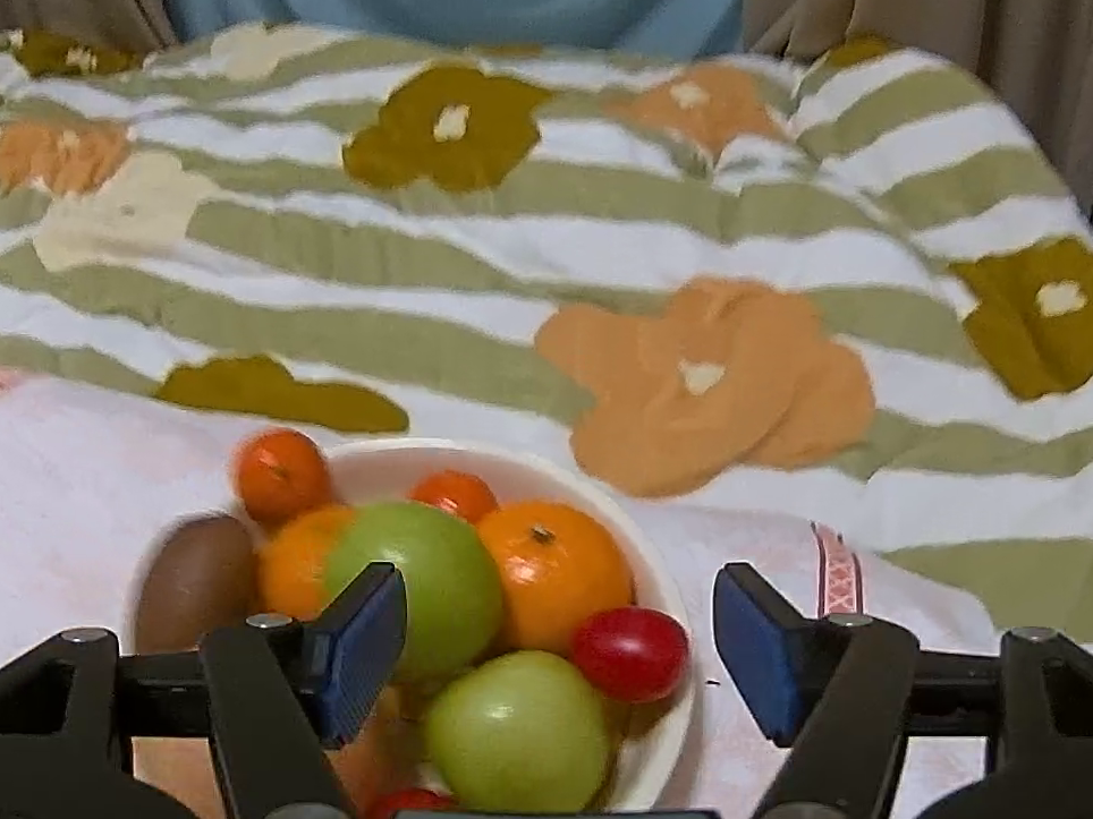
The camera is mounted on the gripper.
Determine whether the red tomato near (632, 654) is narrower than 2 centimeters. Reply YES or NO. NO
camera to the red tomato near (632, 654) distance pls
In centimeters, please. It's about 24.0 centimeters away.
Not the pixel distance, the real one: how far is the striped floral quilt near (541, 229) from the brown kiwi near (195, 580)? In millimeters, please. 611 millimeters or so.
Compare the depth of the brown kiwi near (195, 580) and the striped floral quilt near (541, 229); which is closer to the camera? The brown kiwi is nearer.
